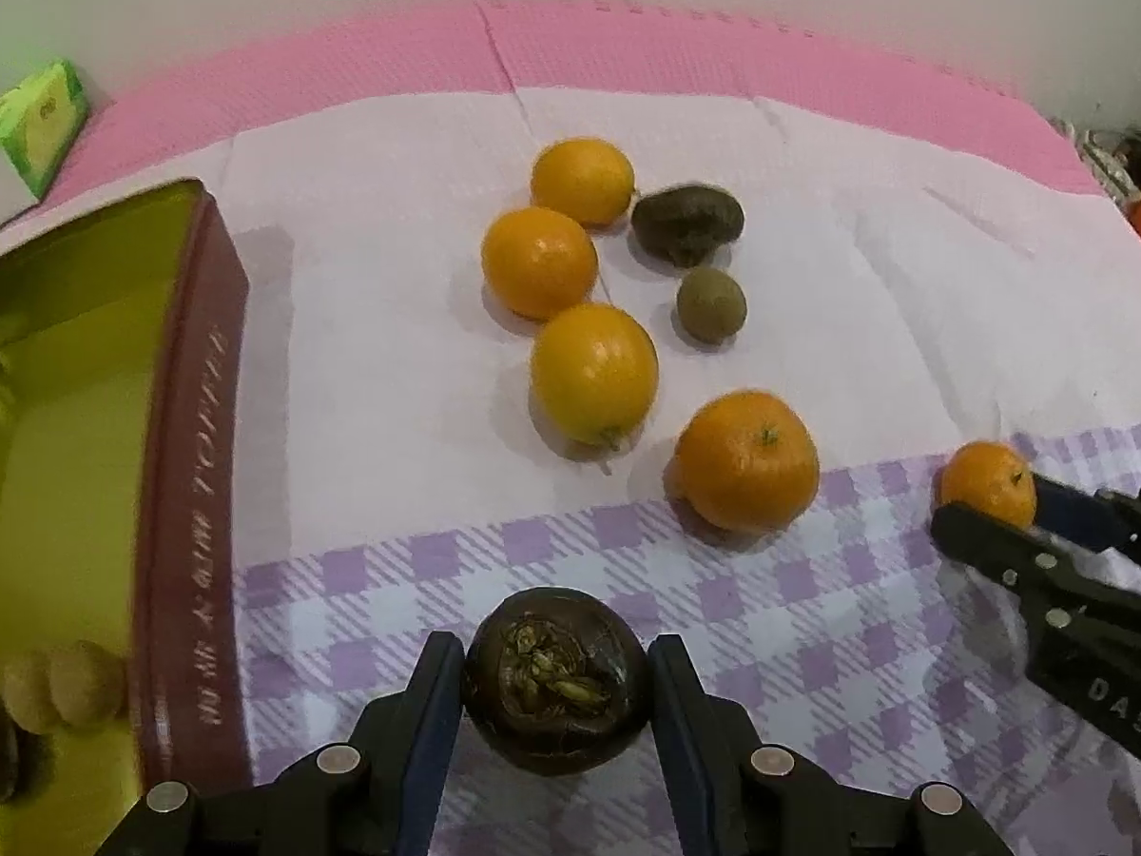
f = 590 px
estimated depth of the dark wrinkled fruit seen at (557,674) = 0.11 m
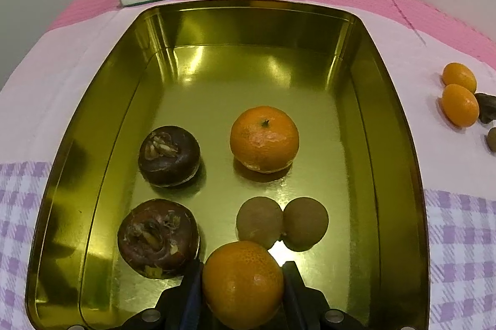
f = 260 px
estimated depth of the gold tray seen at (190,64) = 0.19 m
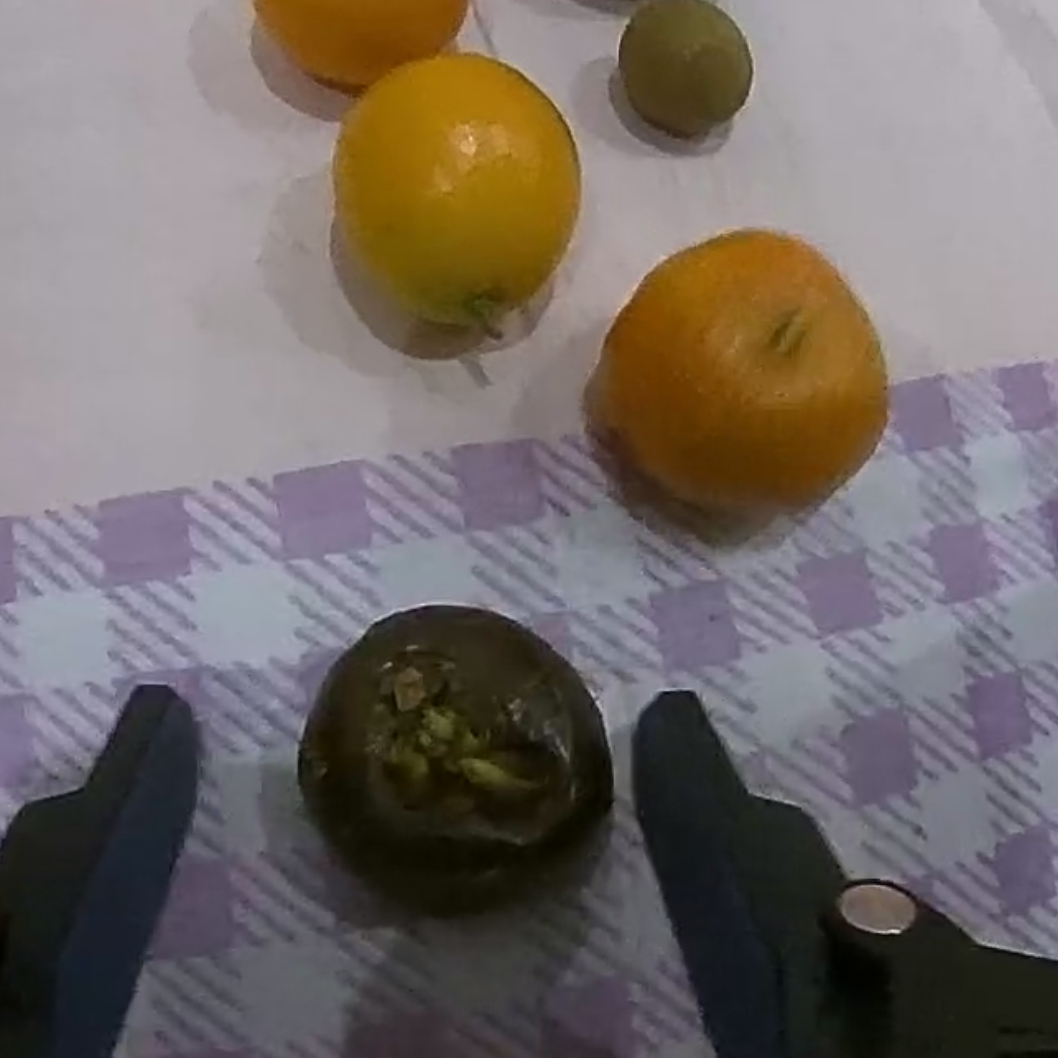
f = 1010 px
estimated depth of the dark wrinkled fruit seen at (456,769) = 0.11 m
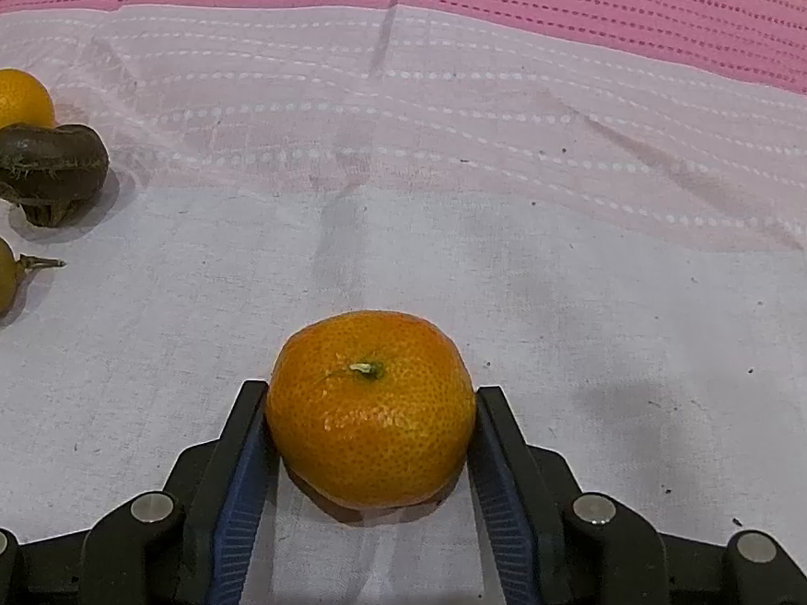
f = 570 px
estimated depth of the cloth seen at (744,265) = 0.15 m
